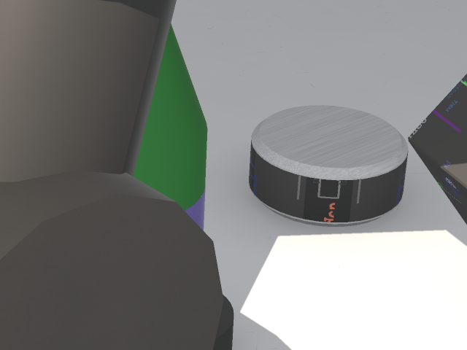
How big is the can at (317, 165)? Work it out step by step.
Physical size ≈ 8.3 cm
Endpoints: (250, 160), (405, 172)
Size in the image = √((405 - 250)² + (172 - 160)²) = 155 px
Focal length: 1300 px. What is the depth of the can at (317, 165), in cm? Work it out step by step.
Distance = focal length · physical size / size in the image = 1300 · 8.3 / 155 = 69.6 cm
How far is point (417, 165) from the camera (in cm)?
75.1
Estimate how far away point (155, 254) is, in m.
0.289
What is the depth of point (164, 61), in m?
0.439
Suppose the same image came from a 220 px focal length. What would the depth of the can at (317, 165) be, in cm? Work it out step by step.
Distance = focal length · physical size / size in the image = 220 · 8.3 / 155 = 11.8 cm
